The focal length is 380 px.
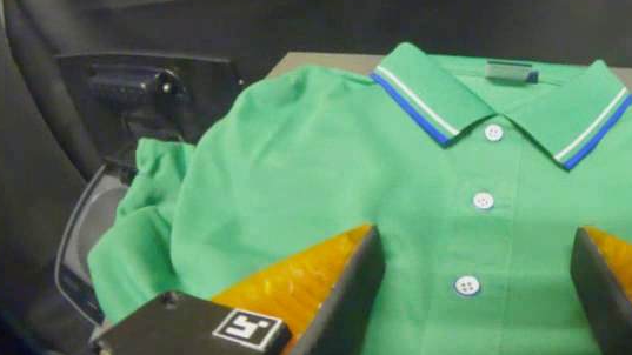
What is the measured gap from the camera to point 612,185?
141mm

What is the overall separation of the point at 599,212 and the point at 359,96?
6.21 inches

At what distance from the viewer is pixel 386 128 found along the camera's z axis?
208 millimetres

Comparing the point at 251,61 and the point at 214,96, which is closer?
the point at 214,96

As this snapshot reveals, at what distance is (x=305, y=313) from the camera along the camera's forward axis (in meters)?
0.105

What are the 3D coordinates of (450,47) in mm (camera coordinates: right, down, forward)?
(225, -257, 586)

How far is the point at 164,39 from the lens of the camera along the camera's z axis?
76.4 cm

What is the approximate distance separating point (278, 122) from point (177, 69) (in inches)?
9.03

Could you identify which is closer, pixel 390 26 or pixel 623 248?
pixel 623 248

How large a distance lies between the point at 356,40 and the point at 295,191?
52.8cm

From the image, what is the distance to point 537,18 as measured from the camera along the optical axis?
19.09 inches

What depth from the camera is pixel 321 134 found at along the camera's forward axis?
218 millimetres

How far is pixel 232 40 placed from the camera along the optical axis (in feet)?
2.340

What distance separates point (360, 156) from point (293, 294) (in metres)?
0.105

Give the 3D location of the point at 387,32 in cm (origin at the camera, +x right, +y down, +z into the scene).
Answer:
(11.4, -28.6, 60.3)

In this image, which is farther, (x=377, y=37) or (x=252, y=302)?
(x=377, y=37)

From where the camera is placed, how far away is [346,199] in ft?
0.603
